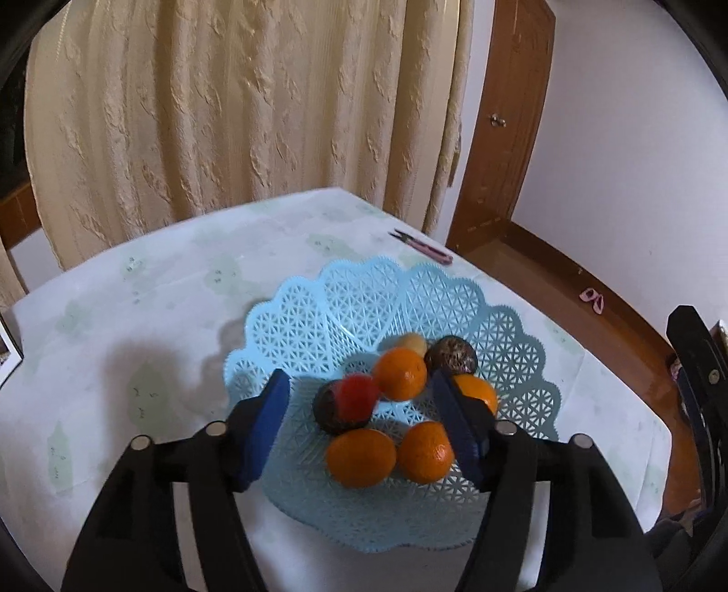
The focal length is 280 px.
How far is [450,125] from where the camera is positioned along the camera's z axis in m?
0.749

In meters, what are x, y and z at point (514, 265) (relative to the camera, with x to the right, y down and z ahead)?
(1.170, -0.267, 1.901)

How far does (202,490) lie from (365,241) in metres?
0.349

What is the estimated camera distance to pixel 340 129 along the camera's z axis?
613 millimetres

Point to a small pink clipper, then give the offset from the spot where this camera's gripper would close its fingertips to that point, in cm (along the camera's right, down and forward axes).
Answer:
[423, 246], offset (8.6, -10.9, 24.2)

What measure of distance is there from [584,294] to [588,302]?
0.304 feet

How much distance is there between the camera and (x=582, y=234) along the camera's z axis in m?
1.642

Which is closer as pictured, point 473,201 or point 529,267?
point 473,201

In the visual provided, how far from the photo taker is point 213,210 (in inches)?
23.06

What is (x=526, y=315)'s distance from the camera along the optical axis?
0.956ft

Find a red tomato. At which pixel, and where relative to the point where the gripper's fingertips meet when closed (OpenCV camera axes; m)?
(357, 396), offset (-0.002, 0.021, 0.027)

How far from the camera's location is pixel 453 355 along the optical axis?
0.201 metres

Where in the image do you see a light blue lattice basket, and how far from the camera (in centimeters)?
[364,301], 24.0 centimeters

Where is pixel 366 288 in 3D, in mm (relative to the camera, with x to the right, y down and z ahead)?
(4, -10, 240)

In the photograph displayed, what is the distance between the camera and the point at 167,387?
180 mm

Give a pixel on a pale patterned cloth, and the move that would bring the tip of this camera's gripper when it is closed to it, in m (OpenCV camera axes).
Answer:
[137,319], offset (-0.233, -0.015, 0.093)

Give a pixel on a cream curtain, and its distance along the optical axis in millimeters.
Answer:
(228, 114), 458 millimeters

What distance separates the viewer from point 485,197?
1.579 metres

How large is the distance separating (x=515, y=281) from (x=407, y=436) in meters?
1.923

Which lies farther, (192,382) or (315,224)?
(315,224)

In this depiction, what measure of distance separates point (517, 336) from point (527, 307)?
13.4cm

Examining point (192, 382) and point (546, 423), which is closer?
point (546, 423)
